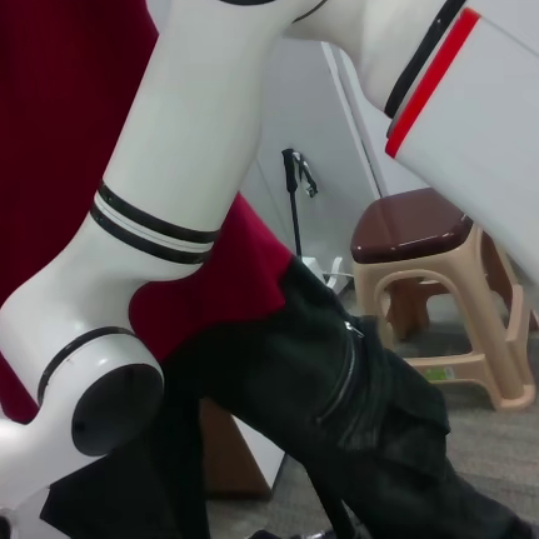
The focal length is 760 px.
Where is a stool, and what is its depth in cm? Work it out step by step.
Pixel: (418, 250)
Opposite edges: (361, 216), (534, 389)
Size in the image = √((534 − 361)² + (389 − 216)²) = 245 px
True size ≈ 56.2 cm
Distance = focal length × true size ÷ size in the image = 760 × 56.2 ÷ 245 = 174.3 cm
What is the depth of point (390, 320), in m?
2.036
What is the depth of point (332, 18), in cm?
37.1
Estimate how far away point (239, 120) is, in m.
0.402
